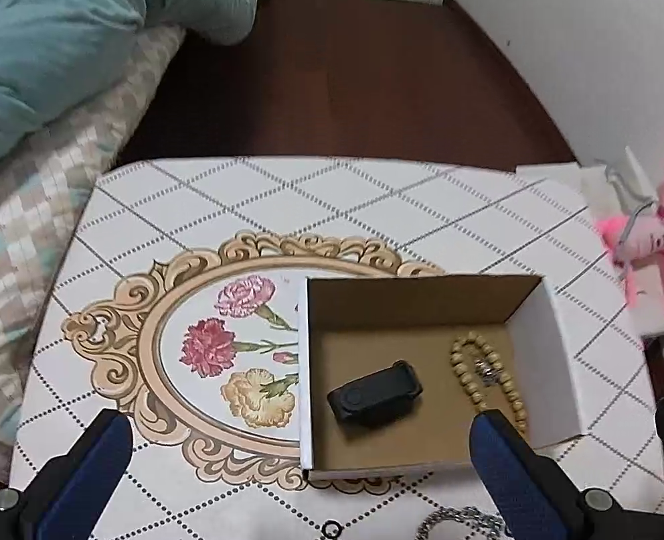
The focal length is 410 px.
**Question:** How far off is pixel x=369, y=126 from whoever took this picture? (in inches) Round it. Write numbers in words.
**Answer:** Forty-seven inches.

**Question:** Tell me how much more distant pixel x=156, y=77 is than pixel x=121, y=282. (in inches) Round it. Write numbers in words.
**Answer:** Ten inches.

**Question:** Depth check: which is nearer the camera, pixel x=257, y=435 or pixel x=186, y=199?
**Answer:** Pixel x=257, y=435.

